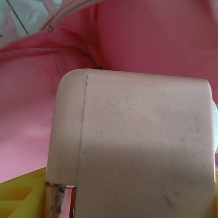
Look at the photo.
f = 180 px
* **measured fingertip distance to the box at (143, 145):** 4 cm.
